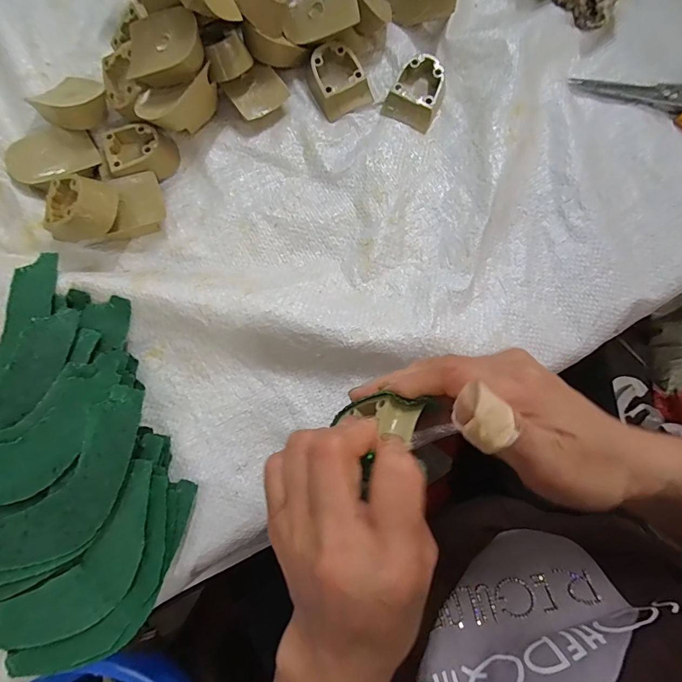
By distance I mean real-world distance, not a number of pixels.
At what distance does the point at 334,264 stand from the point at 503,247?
0.418ft

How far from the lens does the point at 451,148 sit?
314 mm

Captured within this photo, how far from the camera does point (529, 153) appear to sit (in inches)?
12.24

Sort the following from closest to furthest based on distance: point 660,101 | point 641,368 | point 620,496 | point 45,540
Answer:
point 620,496 < point 45,540 < point 660,101 < point 641,368

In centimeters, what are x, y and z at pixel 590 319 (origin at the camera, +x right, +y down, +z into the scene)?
(18.0, -1.5, 29.2)

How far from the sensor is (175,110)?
0.28 meters

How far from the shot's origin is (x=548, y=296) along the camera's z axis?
0.967 feet

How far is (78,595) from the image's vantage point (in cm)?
23.7

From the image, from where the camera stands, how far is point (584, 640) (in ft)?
0.66

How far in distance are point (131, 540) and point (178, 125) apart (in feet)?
0.91

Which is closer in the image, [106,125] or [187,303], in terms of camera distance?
[187,303]

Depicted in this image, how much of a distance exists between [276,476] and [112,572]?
141 mm

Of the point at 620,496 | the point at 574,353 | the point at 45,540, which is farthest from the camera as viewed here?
the point at 574,353

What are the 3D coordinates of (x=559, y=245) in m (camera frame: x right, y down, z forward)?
(0.163, -0.071, 0.301)

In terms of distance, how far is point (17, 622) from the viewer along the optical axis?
234 mm

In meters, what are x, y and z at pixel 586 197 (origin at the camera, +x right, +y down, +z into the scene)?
(0.183, -0.107, 0.302)

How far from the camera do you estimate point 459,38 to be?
319mm

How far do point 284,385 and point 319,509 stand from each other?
127mm

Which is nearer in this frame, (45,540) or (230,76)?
(45,540)

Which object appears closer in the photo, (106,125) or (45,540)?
(45,540)

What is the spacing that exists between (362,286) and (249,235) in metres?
0.09

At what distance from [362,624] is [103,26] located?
0.45 metres

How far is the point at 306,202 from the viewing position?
0.30m
